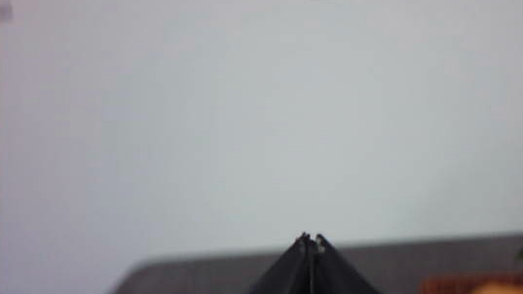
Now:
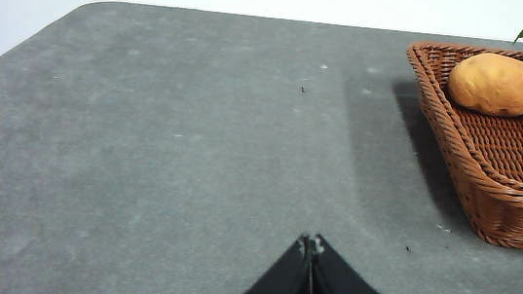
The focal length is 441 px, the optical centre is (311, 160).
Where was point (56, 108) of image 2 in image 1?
out of view
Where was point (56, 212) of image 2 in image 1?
out of view
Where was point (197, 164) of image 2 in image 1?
out of view
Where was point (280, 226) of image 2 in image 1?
out of view
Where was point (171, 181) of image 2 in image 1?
out of view
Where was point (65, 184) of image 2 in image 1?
out of view
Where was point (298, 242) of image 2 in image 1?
on the gripper
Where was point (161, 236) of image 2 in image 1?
out of view
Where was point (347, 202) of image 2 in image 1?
out of view
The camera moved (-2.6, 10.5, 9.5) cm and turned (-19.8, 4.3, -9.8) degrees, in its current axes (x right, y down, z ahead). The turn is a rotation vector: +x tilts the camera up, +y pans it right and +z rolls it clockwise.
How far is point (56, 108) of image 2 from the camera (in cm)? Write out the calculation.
Match in image 1: out of view, so can't triangulate
Estimated depth: about 40.4 cm
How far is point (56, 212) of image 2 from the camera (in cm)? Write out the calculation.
Match in image 1: out of view, so can't triangulate
Estimated depth: about 29.5 cm
